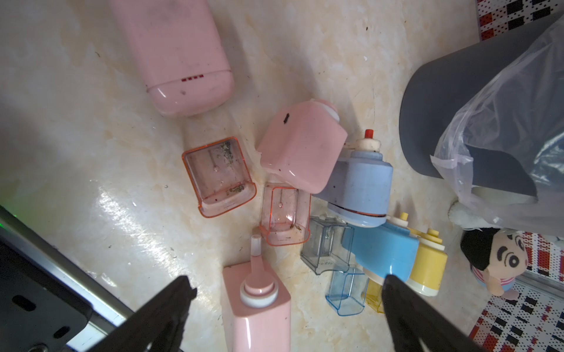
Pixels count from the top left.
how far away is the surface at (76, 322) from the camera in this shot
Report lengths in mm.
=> About 169mm.
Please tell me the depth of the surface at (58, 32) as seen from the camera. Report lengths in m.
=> About 0.148m.
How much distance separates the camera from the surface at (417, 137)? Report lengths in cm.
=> About 29.5cm.
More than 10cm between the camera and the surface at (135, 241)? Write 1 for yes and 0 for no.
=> 1
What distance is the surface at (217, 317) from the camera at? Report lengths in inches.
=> About 9.2in.
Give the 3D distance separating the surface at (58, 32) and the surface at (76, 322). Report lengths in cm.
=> About 21.9cm.
